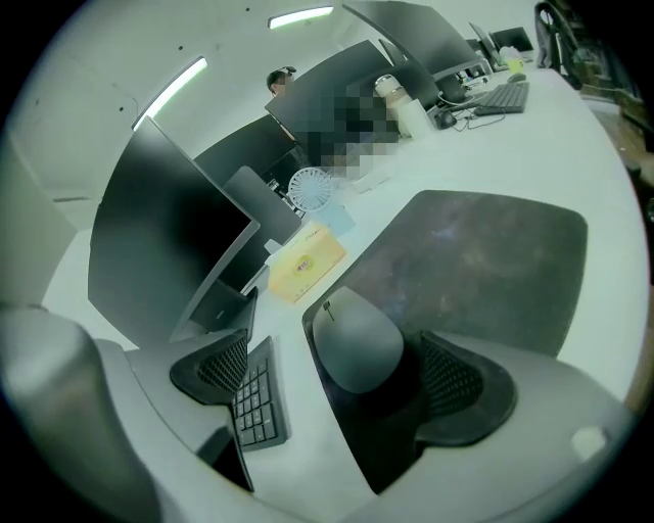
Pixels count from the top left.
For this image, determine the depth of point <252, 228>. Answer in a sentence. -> From the viewpoint of this photo, point <252, 228> is 24.0 cm away.
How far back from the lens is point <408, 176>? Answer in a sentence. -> Seen from the camera, point <408, 176> lies at a depth of 25.2 cm.
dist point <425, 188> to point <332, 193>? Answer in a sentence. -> The real-world distance between point <425, 188> and point <332, 193> is approximately 14.3 cm.
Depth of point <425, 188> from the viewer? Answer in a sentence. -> The distance from the camera to point <425, 188> is 19.6 cm.
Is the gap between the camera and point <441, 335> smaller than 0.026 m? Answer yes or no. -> No.
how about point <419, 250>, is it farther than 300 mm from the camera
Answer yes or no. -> No.
